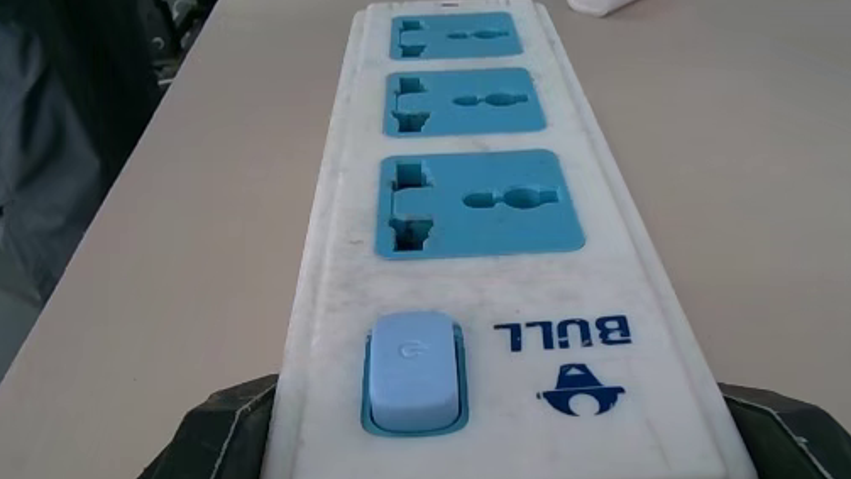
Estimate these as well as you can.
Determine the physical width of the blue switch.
Around 0.011 m.
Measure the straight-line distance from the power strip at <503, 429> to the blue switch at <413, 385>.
Around 0.012 m.
